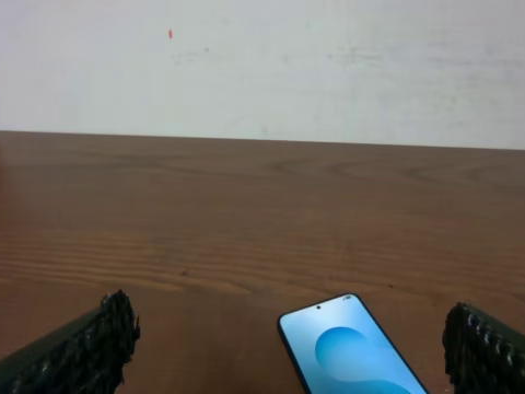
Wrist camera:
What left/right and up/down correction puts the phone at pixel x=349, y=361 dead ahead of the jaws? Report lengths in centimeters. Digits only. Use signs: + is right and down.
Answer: (+4.3, +14.7)
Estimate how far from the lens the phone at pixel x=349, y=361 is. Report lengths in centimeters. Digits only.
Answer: 25.6
